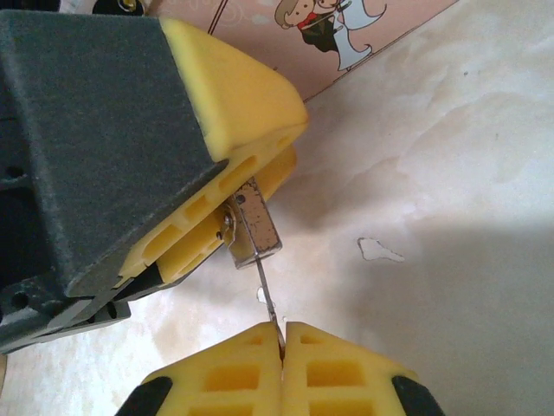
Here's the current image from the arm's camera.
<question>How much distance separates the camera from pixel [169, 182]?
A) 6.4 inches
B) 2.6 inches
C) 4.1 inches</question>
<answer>B) 2.6 inches</answer>
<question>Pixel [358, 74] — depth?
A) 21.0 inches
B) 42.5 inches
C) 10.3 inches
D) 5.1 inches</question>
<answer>D) 5.1 inches</answer>
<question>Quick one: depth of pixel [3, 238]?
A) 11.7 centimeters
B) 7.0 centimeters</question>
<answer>B) 7.0 centimeters</answer>
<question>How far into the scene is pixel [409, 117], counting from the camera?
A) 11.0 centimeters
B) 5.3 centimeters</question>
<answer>A) 11.0 centimeters</answer>
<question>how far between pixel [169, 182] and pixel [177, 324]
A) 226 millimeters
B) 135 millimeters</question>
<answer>B) 135 millimeters</answer>
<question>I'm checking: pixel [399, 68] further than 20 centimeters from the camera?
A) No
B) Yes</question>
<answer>A) No</answer>
